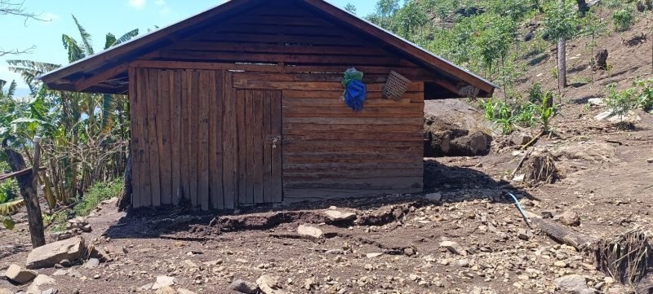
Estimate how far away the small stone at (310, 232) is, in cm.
670.3
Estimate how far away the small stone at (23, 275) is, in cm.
511.3
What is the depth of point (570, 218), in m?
6.586
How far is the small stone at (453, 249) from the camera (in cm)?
601.6
